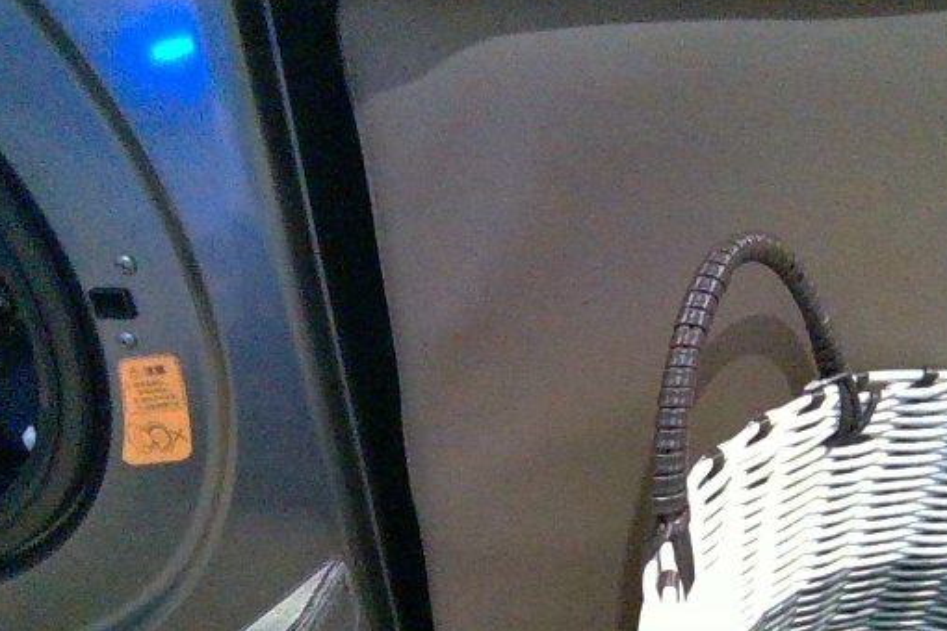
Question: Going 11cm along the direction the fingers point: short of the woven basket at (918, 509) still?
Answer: Yes.

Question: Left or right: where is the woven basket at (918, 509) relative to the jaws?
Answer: right

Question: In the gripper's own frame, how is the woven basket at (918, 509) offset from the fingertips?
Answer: 14.2cm right, 13.7cm down and 18.7cm forward.

